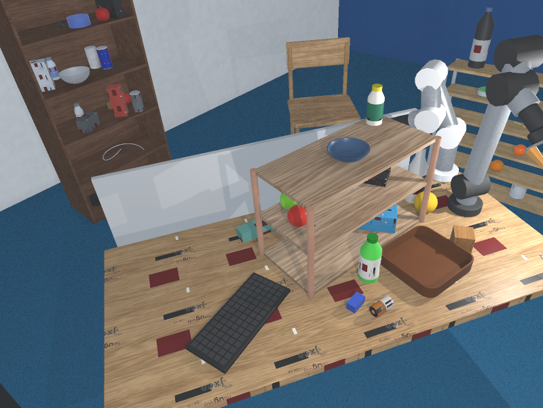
- What's the z-distance of the bottle @ (370, 259) from the camera (cm)? Digits only.
= 114.7
- Depth reading at the tray @ (426, 260) (cm)? Digits only.
= 125.8
- Does the block @ (356, 302) appear closer to the camera than the surface at (250, 263) in this picture?
= yes
- Please report the distance between the lens and the surface at (159, 345). (Unit: cm) Digits only.
= 108.6
- Quick one: depth of the surface at (443, 281) (cm)? Digits only.
= 118.9
- Is the surface at (392, 247) nearer the camera than the surface at (527, 107), or is it the reverse?
= surface at (527, 107)
- Is the surface at (224, 338) less than 200 centimetres out from the lens?
= yes
- the camera and the surface at (254, 295) less than 200 centimetres apart?
= yes
